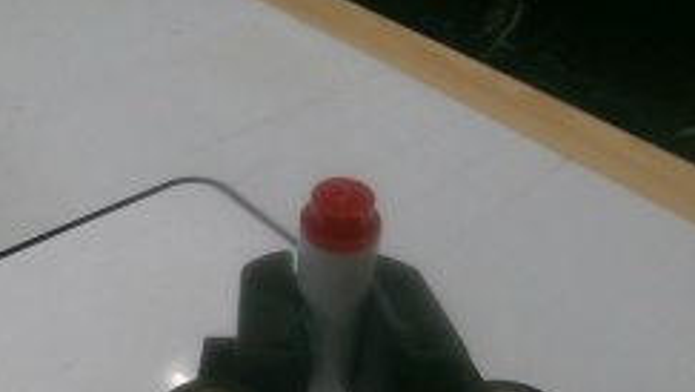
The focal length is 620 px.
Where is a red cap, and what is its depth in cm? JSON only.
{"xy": [338, 216], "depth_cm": 8.5}
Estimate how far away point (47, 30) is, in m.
0.38
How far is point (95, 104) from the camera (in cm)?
32.3
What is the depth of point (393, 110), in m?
0.35
